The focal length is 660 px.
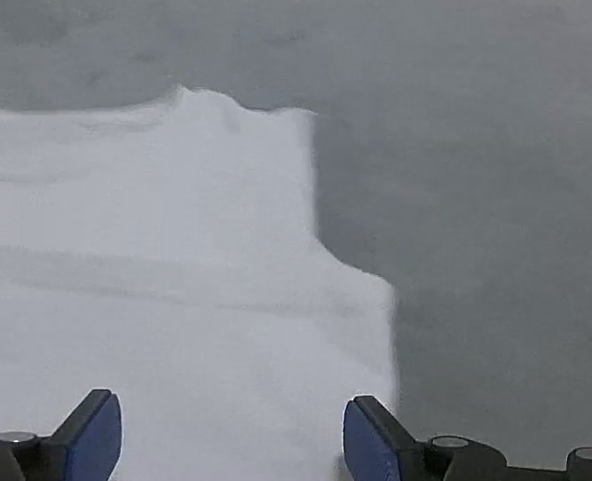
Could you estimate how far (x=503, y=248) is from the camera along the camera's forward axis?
0.865ft

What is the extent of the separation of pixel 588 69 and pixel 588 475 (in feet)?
1.353

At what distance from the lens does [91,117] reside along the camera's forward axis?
0.372 meters

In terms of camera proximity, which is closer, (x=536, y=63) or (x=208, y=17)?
(x=536, y=63)

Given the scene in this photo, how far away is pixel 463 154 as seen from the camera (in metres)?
0.329

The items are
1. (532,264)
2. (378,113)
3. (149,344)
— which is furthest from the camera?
(378,113)

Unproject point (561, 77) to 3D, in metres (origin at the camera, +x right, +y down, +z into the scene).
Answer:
(0.182, -0.110, 0.414)

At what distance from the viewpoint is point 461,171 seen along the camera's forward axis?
316mm

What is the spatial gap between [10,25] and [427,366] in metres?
0.561

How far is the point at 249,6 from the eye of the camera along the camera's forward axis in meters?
0.570

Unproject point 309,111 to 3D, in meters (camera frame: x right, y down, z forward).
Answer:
(0.008, -0.068, 0.347)

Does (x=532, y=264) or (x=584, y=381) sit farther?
(x=532, y=264)

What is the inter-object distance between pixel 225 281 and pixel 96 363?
57 mm

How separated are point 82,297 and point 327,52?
290 millimetres

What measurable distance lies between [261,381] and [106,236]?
0.110 metres

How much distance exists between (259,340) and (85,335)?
6.2 centimetres

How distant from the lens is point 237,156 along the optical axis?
0.317 m

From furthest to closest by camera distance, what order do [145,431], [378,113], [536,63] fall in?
[536,63], [378,113], [145,431]

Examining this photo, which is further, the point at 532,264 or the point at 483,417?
the point at 532,264

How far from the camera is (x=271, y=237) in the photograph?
0.858 feet

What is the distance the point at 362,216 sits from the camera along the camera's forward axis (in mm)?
288

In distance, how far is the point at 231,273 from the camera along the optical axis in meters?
0.244

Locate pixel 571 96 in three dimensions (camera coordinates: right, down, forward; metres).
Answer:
(0.177, -0.092, 0.390)
